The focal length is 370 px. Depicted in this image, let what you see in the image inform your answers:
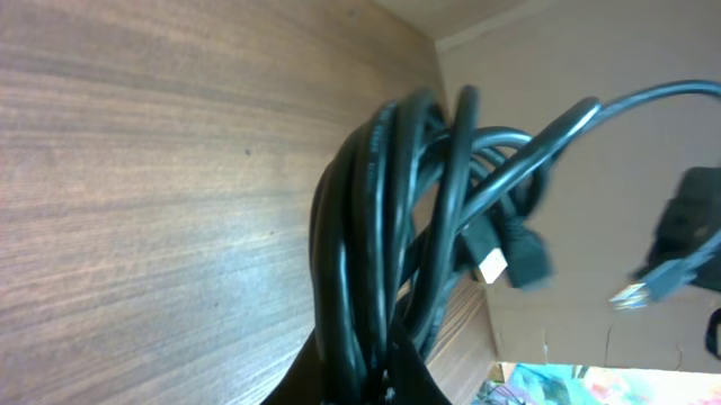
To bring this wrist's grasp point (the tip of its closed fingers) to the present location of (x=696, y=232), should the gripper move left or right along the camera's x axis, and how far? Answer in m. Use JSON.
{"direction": "right", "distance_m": 0.194}

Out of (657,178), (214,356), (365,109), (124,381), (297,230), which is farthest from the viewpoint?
(657,178)

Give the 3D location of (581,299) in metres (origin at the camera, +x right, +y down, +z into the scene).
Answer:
(0.460, 0.201, 0.755)

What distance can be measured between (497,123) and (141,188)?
731mm

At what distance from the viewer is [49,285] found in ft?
0.777

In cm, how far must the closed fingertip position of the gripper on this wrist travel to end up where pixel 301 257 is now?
33.2

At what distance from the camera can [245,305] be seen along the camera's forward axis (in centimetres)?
35.0

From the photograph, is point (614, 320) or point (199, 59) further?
point (614, 320)

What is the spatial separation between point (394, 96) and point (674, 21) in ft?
1.665

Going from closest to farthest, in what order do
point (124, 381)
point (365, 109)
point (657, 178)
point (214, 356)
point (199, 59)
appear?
1. point (124, 381)
2. point (214, 356)
3. point (199, 59)
4. point (365, 109)
5. point (657, 178)

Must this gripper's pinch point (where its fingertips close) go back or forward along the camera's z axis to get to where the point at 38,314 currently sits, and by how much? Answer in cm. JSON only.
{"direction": "forward", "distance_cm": 13.6}

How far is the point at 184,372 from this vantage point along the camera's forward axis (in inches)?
11.62

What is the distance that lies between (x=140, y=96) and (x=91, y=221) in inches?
4.41

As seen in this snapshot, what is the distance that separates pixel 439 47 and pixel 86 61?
0.765m

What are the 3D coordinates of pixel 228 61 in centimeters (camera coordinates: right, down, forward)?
(-14.0, -15.0, 38.3)

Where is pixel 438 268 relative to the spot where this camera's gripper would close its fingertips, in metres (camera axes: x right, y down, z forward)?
(0.022, -0.017, 0.002)

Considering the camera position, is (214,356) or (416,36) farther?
(416,36)

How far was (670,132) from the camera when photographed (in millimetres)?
652

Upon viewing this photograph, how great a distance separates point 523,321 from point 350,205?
873 mm

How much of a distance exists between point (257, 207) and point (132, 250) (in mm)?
127

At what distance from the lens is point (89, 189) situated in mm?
264

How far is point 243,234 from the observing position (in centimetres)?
36.3

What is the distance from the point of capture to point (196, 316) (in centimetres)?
31.1

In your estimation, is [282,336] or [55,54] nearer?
[55,54]

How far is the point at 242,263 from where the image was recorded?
0.356 meters

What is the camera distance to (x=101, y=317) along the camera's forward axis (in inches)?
10.12

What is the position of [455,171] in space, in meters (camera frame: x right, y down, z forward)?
(0.025, -0.008, 0.097)
